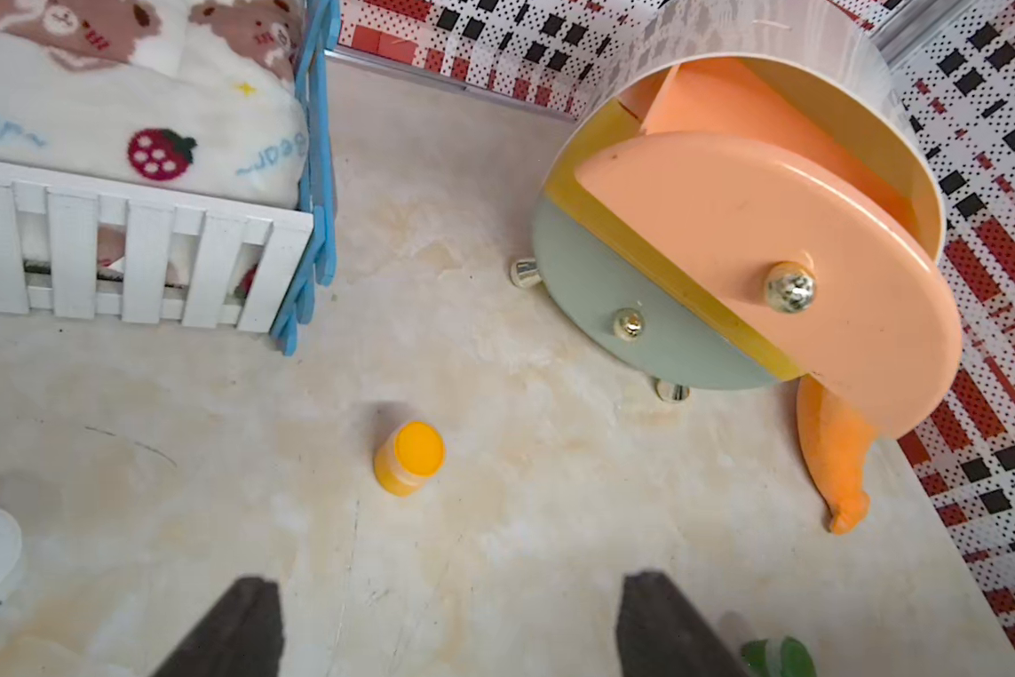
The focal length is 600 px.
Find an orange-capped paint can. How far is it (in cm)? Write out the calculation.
Position in the image: (409, 457)
Opposite edges: (382, 485), (436, 431)
Apparent span = sqrt((436 - 382)^2 + (485 - 431)^2) = 76 px
Actual span: about 4.2 cm
Depth = focal length * actual span / apparent span = 600 * 4.2 / 76 = 33.2 cm
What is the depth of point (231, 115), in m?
0.337
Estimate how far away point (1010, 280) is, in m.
0.614
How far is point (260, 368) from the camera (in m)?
0.364
